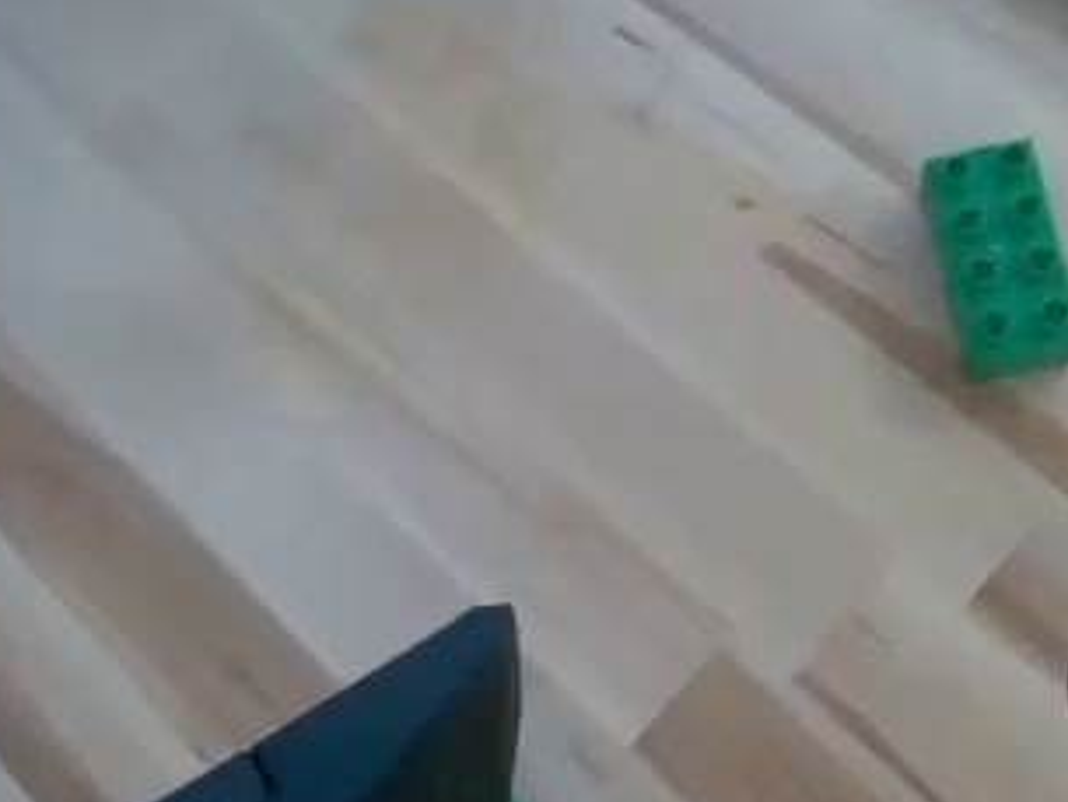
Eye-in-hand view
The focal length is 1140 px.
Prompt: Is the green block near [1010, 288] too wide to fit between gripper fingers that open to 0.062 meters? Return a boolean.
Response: false

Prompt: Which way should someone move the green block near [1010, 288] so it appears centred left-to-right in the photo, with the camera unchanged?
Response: left

